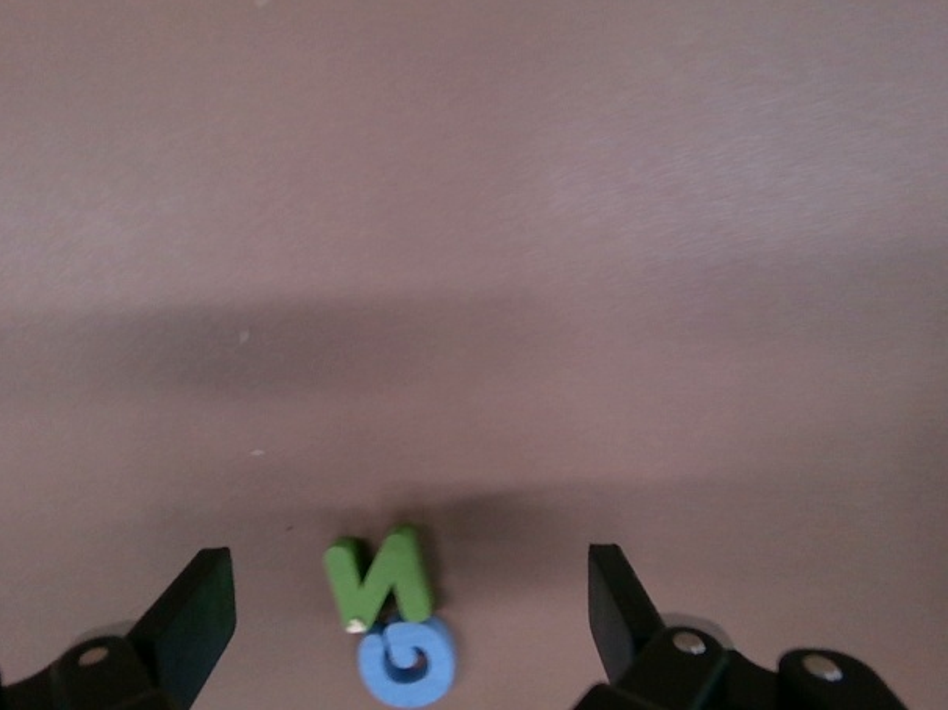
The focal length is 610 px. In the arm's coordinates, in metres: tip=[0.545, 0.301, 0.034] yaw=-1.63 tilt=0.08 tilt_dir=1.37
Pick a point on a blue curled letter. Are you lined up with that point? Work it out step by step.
Blue curled letter: at (407, 659)
Where the gripper would land: (426, 502)
Offset right in the image ≈ -0.007 m
Offset up in the image ≈ -0.054 m
Image right, in the arm's axes = (cos(yaw), sin(yaw)) = (cos(-1.63), sin(-1.63)) = (-0.059, -0.998)
Image up, in the arm's axes = (-sin(yaw), cos(yaw)) = (0.998, -0.059)
Move = offset right × image right + offset up × image up = -0.007 × (-0.059, -0.998) + (-0.054) × (0.998, -0.059) = (-0.053, 0.010) m
Goal = tip + move = (0.545, 0.301) + (-0.053, 0.010) = (0.492, 0.311) m
Length of the move = √((-0.053)² + 0.010²) = 0.054 m
Lined up (within 0.02 m)? 0.054 ≥ 0.02, so no
